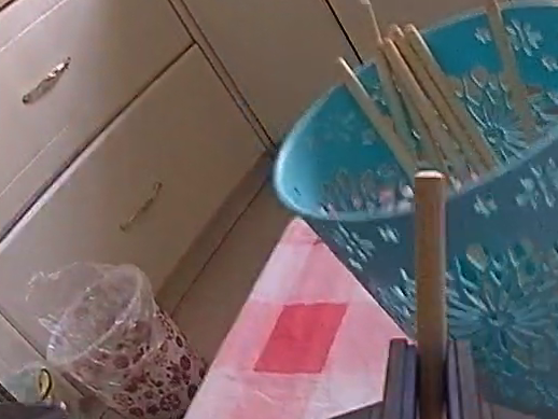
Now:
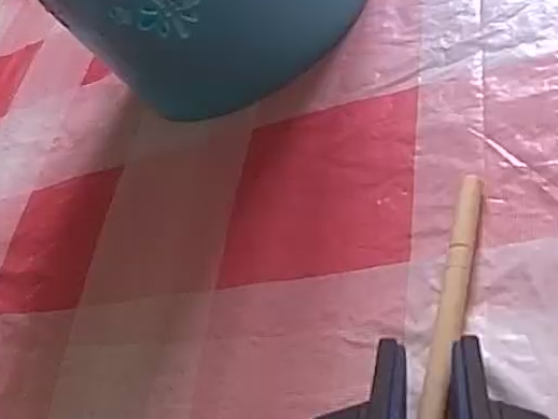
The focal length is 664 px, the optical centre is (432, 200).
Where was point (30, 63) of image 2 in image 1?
[339, 323]
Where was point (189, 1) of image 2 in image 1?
out of view
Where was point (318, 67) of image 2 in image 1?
out of view
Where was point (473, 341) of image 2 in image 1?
out of view
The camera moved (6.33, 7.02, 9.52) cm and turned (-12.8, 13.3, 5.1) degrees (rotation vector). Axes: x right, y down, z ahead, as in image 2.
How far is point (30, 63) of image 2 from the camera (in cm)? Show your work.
Same point in image 1: (339, 323)
Lens distortion: too large to triangulate
Depth ≈ 29.9 cm
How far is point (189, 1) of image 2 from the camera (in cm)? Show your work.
Same point in image 1: out of view, so can't triangulate
Depth ≈ 17.3 cm
